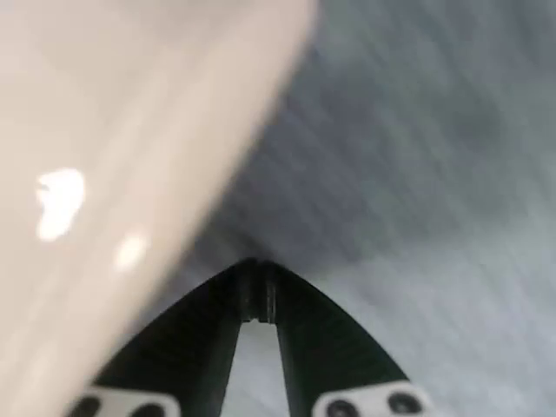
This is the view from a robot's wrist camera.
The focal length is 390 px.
* **the spot at pixel x=211, y=391 depth (from camera):** 8.6 cm
* **the basket wall at x=130, y=130 depth:** 11.2 cm
* **straight-line distance the basket wall at x=130, y=130 to the spot at pixel x=74, y=116:** 1.6 cm
